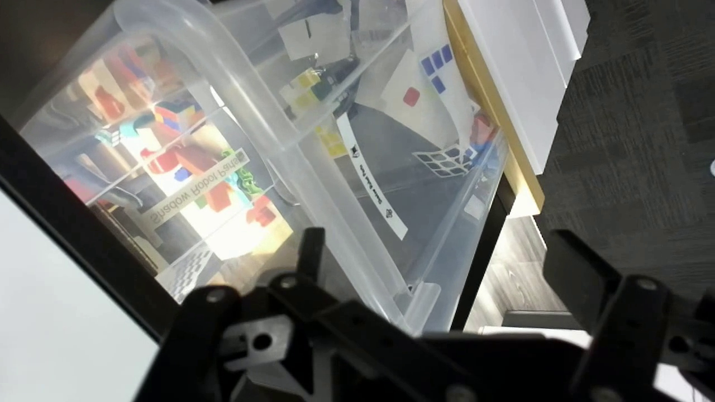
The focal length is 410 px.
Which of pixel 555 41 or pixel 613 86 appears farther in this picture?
pixel 613 86

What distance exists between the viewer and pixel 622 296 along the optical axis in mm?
107

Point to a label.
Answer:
(195, 187)

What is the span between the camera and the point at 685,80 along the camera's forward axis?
1119mm

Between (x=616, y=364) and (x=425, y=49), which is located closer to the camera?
(x=616, y=364)

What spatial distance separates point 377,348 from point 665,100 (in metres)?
1.422

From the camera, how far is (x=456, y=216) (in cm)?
31.7

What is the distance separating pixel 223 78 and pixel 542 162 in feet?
1.616

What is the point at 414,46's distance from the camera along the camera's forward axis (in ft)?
1.172

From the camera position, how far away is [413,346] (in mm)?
84

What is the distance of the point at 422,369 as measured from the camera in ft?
0.246

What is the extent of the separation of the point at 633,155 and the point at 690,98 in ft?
0.721

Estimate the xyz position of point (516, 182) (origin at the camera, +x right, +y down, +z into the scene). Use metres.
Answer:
(0.193, -0.025, 0.506)

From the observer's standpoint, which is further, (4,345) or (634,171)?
(634,171)

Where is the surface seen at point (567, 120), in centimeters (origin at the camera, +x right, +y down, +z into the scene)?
(66.9, -26.4, 132.6)

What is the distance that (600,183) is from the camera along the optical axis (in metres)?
1.400

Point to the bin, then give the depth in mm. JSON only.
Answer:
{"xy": [279, 147], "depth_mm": 173}

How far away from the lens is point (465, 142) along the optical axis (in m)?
0.390

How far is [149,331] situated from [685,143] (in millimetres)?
1485
